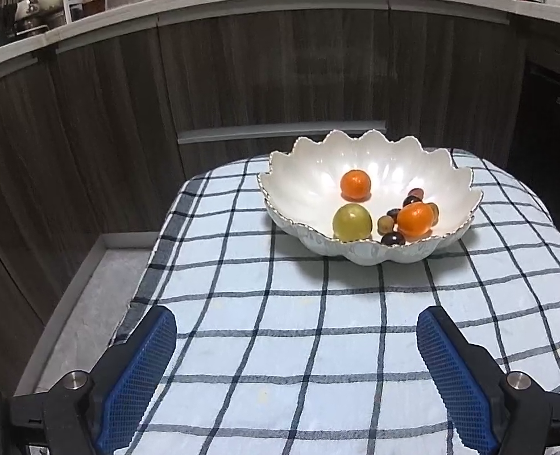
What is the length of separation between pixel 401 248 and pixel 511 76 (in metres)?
0.828

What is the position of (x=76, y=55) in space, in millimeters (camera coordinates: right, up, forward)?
(-589, 483, 787)

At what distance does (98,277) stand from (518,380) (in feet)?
4.159

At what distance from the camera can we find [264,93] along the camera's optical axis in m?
0.868

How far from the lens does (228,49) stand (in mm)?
797

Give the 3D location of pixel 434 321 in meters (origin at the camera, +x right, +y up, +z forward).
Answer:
(0.047, -0.029, 0.098)

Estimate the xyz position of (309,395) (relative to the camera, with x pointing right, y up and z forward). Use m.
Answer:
(0.023, -0.140, 0.267)

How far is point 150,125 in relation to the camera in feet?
3.028

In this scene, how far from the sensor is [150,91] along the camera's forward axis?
2.831 feet

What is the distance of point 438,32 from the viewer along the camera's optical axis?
731 mm

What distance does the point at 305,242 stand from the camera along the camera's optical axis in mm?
365

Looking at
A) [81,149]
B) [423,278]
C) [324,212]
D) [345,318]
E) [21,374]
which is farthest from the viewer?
[81,149]

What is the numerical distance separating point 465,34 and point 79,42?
41.67 inches

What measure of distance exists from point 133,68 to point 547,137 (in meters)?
1.110

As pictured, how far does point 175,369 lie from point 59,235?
860 millimetres

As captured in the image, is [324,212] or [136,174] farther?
[136,174]

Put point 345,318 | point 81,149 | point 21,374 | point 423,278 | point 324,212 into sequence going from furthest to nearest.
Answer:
1. point 81,149
2. point 21,374
3. point 324,212
4. point 423,278
5. point 345,318

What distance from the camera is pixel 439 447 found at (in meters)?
0.208

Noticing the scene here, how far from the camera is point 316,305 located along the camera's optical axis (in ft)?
1.157

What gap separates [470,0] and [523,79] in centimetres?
26.8

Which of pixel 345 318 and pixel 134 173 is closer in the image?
pixel 345 318

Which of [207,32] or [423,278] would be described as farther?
[207,32]

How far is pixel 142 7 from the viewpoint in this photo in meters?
0.703
